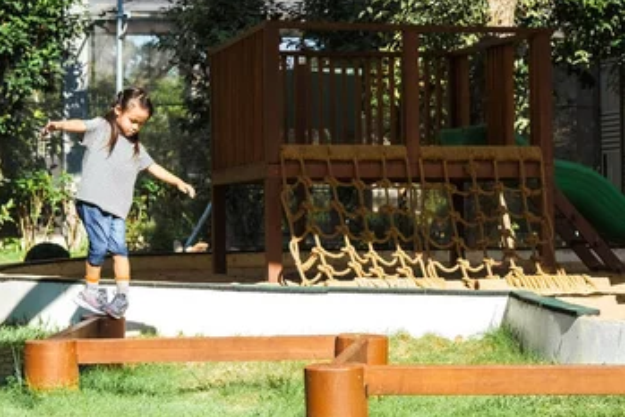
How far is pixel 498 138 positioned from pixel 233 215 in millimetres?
8394

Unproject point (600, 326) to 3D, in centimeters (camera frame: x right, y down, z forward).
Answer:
(145, 60, 719)

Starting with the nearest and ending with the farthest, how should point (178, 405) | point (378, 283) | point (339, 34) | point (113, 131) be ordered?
point (178, 405) < point (113, 131) < point (378, 283) < point (339, 34)

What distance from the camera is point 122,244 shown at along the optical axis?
8.50 meters

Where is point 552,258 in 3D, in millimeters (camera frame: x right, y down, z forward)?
(1989, 418, 11806)

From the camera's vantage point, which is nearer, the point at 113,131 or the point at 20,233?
the point at 113,131

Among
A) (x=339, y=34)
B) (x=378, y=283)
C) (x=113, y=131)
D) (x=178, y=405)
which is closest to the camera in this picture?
(x=178, y=405)

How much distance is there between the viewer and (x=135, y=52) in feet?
72.0

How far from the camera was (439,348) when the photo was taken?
8560 mm

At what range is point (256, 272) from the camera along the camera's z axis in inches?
544

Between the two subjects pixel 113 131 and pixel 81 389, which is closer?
pixel 81 389

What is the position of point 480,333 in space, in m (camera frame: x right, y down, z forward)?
(1.07, 0.80, 9.00)

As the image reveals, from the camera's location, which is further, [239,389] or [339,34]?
[339,34]

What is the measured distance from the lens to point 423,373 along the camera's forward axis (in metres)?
5.36

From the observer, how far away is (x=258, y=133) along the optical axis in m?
11.4

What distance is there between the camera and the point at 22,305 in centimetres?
1032

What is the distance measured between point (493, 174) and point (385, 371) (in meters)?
6.51

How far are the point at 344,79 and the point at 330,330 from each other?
13.7 ft

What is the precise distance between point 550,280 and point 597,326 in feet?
13.4

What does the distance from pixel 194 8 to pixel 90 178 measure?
1196 centimetres

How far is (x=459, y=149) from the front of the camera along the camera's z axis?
11541 mm

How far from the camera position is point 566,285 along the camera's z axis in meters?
11.1

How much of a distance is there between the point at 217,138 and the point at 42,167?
8.97 m
